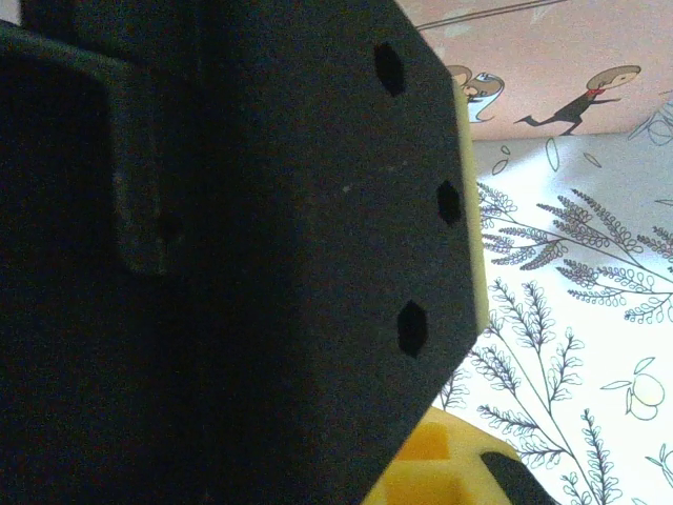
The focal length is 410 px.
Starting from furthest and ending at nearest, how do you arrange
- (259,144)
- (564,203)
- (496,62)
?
1. (564,203)
2. (496,62)
3. (259,144)

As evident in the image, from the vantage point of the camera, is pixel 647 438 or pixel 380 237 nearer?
pixel 380 237

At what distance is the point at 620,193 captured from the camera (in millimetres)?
139

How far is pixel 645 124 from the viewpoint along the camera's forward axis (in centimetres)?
14.5

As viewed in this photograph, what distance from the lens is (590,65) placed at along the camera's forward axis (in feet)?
0.372

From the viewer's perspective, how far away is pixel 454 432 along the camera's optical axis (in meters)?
0.069

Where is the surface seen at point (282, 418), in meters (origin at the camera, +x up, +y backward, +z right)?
(-0.013, -0.033, -0.005)

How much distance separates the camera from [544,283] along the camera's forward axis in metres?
0.131

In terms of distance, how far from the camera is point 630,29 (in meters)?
0.103

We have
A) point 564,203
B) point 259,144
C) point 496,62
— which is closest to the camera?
point 259,144

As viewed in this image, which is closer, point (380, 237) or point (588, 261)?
point (380, 237)

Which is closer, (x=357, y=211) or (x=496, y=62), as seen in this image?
(x=357, y=211)

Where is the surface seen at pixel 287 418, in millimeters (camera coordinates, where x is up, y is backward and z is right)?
(-13, -33, -4)

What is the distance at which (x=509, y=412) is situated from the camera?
12.1 centimetres

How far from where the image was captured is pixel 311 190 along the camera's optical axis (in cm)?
3.3

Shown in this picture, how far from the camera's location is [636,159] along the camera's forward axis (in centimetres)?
14.2

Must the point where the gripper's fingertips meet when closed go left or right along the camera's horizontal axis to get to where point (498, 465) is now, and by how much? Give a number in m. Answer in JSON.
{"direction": "right", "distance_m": 0.022}

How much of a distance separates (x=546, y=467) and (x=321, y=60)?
12.9cm

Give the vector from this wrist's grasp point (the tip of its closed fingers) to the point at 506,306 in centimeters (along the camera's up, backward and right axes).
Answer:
(1.8, -3.6, 5.1)

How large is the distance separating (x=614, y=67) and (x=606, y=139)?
3.6cm

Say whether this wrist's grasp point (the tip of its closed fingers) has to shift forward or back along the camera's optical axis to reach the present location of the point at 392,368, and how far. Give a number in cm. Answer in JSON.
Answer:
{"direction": "back", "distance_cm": 5.3}

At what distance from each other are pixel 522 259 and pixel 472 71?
60 mm

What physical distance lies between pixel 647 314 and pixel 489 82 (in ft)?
0.287

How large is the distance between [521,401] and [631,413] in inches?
1.29

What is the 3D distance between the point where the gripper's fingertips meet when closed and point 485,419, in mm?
52

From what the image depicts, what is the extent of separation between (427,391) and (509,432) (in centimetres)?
9.3

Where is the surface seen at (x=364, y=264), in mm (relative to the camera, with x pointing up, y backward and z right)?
(-1, -38, 2)
